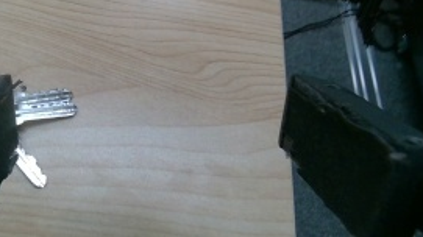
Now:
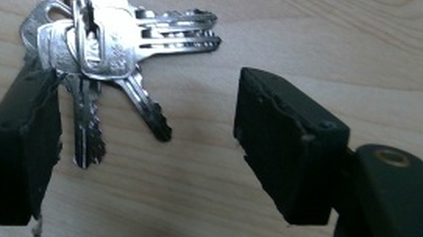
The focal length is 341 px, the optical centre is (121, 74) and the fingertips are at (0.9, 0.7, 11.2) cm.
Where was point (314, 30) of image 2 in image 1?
[142, 94]
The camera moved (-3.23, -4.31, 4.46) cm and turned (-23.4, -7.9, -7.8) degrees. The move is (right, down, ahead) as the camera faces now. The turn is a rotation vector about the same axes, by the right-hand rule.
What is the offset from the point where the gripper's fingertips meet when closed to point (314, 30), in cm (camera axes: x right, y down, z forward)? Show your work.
Same point in image 1: (142, 94)
Lens distortion: small
Corrected for the turn = (142, 94) rotated by (23.4, 7.9, 7.8) degrees = (200, -45)
Shift in x = 200 − 314 = -114 px
Pixels from centre = 200 − 121 = 79 px
Depth = (focal length × move right − pixels from centre × move ahead) / shift = (341 × (-3.23) − 79 × 4.46) / (-114) = (-1101.43 − 352.34) / (-114) = -1453.77 / (-114) = 12.8 cm
Right of the camera = (x − centre x) × depth / focal length = (314 − 121) × 12.8 / 341 = 7.2 cm
Down from the camera = (y − centre y) × depth / focal length = (30 − 74) × 12.8 / 341 = -1.7 cm
From the fingertips = (right, down, depth) − fingertips = (7.2, -1.7, 12.8) − (0.9, 0.7, 11.2) = (6.3, -2.4, 1.6) cm
If I closed now, would that point be between the fingertips? no
